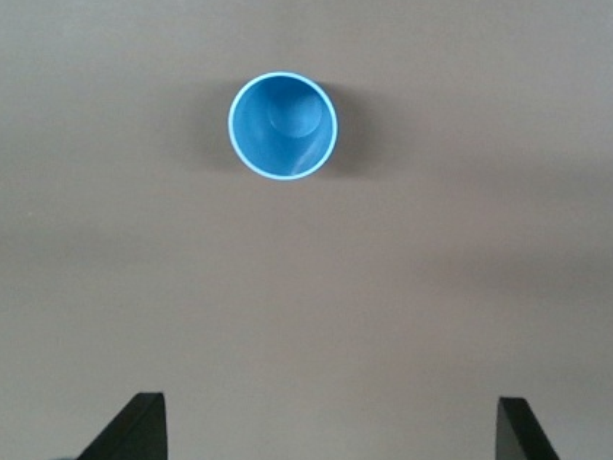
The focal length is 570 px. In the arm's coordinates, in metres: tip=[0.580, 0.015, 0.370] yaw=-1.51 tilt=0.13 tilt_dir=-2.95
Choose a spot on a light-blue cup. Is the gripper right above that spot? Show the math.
Light-blue cup: at (280, 120)
Spot straight below the gripper: (350, 170)
Error right in the picture ~ -0.062 m
Error up in the picture ~ 0.048 m
Picture right, in the arm's axes = (cos(yaw), sin(yaw)) = (cos(-1.51), sin(-1.51)) = (0.061, -0.998)
Picture up, in the arm's axes = (-sin(yaw), cos(yaw)) = (0.998, 0.061)
Move = error right * picture right + error up * picture up = -0.062 * (0.061, -0.998) + 0.048 * (0.998, 0.061) = (0.044, 0.065) m
Target = tip + move = (0.580, 0.015) + (0.044, 0.065) = (0.624, 0.080) m
Distance to move = sqrt(0.044**2 + 0.065**2) = 0.078 m
Lined up (within 0.02 m)? 0.078 >= 0.02, so no
